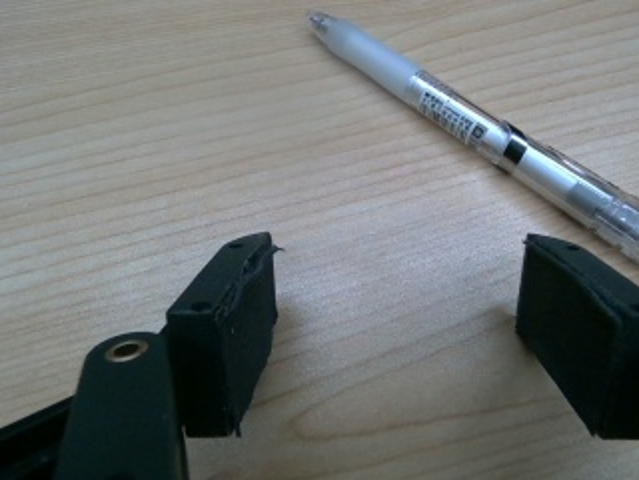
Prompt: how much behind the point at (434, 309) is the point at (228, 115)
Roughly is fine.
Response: 4 centimeters

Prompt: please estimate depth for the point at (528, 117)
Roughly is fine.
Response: 14 centimeters

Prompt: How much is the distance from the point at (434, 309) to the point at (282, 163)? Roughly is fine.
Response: 6 centimeters

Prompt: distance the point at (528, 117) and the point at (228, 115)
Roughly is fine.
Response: 10 centimeters

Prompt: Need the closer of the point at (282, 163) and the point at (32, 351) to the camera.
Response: the point at (32, 351)

